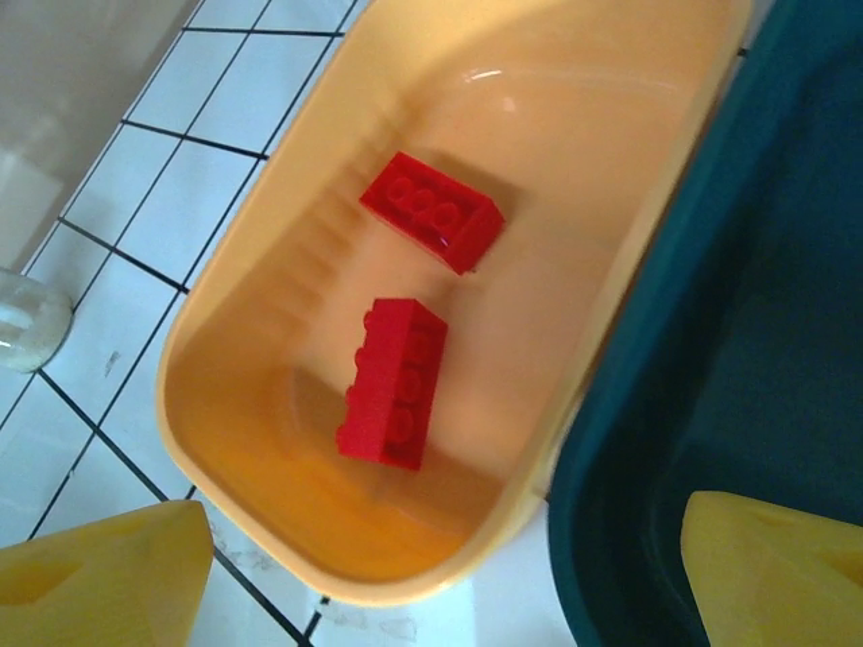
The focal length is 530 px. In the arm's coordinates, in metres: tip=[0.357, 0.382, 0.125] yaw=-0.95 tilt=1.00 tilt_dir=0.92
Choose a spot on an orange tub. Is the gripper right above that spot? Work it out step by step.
Orange tub: at (256, 270)
Where the gripper would land: (578, 557)
Error right in the picture: about -0.114 m
Error up in the picture: about 0.121 m
Picture right, in the arm's axes = (cos(yaw), sin(yaw)) = (cos(-0.95), sin(-0.95)) = (0.582, -0.813)
Picture up, in the arm's axes = (-sin(yaw), cos(yaw)) = (0.813, 0.582)
Move = error right * picture right + error up * picture up = -0.114 * (0.582, -0.813) + 0.121 * (0.813, 0.582) = (0.032, 0.163) m
Goal = tip + move = (0.357, 0.382) + (0.032, 0.163) = (0.389, 0.545) m
Distance to move = sqrt(0.032^2 + 0.163^2) = 0.166 m
Lined up (within 0.02 m)? 0.166 >= 0.02, so no
